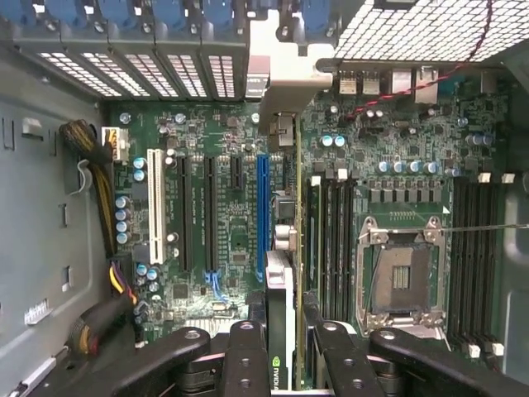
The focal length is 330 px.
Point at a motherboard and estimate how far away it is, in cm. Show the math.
Position in the image: (204, 189)
Edge pixels: (116, 225), (457, 207)
Apparent size = √((457 − 116)² + (225 − 207)²) = 341 px
True size ≈ 27.5 cm
Distance from the camera = focal length × true size ÷ apparent size = 330 × 27.5 ÷ 341 = 26.6 cm
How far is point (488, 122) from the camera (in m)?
0.269
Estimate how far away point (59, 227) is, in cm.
18.9
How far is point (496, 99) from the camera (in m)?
0.269
